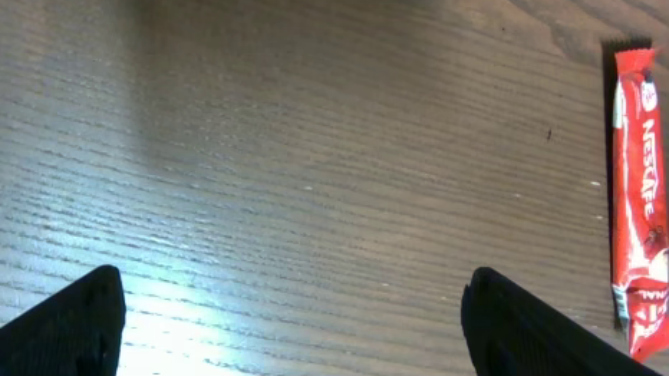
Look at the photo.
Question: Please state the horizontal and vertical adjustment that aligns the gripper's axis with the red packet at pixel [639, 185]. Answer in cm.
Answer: right 17.1, down 5.2

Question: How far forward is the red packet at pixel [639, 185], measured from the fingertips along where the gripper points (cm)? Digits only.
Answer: 12.0

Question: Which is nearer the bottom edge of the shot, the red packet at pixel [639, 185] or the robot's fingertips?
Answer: the robot's fingertips

